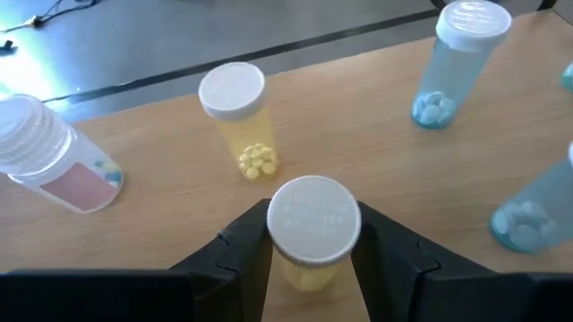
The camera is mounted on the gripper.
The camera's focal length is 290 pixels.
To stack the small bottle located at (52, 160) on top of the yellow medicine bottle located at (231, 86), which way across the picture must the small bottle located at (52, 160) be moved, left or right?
right
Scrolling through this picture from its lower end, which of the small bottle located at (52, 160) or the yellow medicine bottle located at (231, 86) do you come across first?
the small bottle
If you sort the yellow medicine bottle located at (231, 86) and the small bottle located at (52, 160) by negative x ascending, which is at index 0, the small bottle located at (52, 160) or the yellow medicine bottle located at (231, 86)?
the yellow medicine bottle
